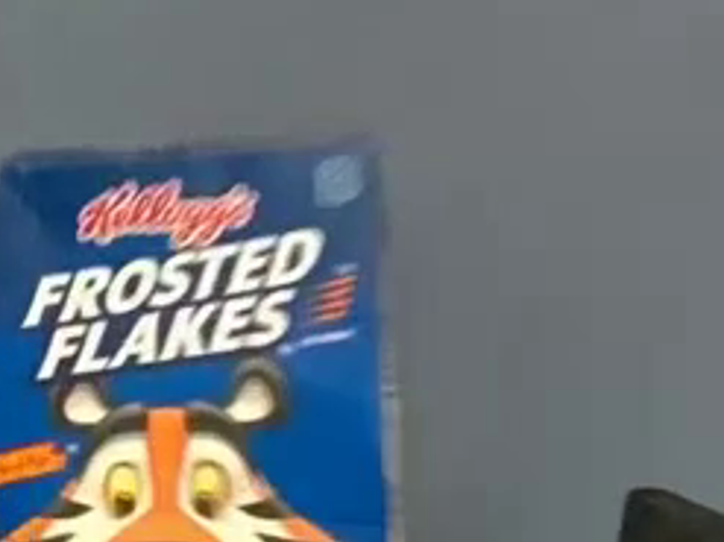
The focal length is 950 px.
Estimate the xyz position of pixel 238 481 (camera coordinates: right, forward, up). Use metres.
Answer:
(-0.018, 0.138, -0.031)

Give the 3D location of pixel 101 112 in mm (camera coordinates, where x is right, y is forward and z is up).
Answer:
(-60, 214, 36)

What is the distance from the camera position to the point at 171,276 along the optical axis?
0.150 meters

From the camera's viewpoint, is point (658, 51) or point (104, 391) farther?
point (658, 51)

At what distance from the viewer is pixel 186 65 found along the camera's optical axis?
216mm

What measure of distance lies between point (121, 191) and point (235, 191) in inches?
0.77

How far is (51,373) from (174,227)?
3.1 cm

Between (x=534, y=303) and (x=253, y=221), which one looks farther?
(x=534, y=303)

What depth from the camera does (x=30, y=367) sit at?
14.6 cm

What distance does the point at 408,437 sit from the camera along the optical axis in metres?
0.192

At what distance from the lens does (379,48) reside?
21.5cm

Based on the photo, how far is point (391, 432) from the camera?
0.142 meters

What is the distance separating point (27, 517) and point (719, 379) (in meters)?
0.133

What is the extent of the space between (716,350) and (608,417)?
0.97 inches

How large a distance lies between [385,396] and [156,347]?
36mm

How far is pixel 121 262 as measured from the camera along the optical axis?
151 millimetres

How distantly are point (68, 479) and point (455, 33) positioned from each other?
5.10 inches

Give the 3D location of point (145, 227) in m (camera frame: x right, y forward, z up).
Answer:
(-0.036, 0.153, 0.007)

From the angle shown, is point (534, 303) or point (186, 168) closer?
point (186, 168)

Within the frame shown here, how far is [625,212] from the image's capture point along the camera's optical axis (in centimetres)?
20.3

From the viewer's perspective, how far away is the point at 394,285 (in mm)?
200
